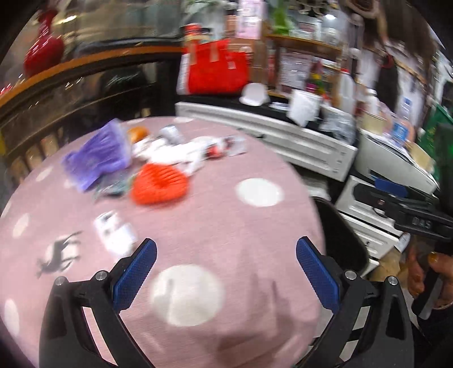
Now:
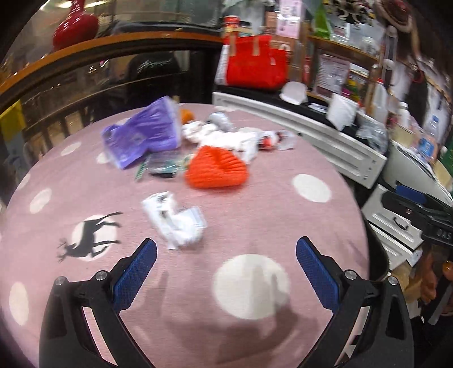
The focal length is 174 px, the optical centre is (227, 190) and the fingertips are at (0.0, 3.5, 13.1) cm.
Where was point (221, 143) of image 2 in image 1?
[168, 158]
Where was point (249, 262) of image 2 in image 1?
[182, 273]
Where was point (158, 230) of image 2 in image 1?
[105, 246]
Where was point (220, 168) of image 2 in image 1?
[157, 185]
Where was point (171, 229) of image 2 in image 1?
[112, 246]
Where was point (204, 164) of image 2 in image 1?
[143, 182]
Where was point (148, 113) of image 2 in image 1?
[98, 138]
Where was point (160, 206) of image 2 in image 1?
[104, 225]
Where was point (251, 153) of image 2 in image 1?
[197, 163]
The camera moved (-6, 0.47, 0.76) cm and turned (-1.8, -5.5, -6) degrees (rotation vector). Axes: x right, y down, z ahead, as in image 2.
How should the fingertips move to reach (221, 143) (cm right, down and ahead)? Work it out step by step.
Match in image 1: (168, 158)
Lens distortion: too large to triangulate
Depth by eye ≈ 30.7 cm
Right of the camera = (x − centre x) × depth ÷ focal length = (221 − 227) × 30.7 ÷ 174 = -1.1 cm
Down from the camera = (y − centre y) × depth ÷ focal length = (143 − 190) × 30.7 ÷ 174 = -8.3 cm
Offset = (right, down, depth) − fingertips = (-1.1, -8.3, 30.7) − (0.0, 3.5, 13.1) = (-1.1, -11.8, 17.6) cm
Would closing now pinch that exact spot? no
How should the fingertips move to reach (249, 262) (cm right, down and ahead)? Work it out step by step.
Match in image 1: (182, 273)
Lens distortion: too large to triangulate
Depth by eye ≈ 16.2 cm
Right of the camera ≈ 2.2 cm
Down from the camera ≈ 7.2 cm
Offset = (right, down, depth) − fingertips = (2.2, 7.2, 16.2) − (0.0, 3.5, 13.1) = (2.2, 3.7, 3.1) cm
Would closing now pinch that exact spot? no
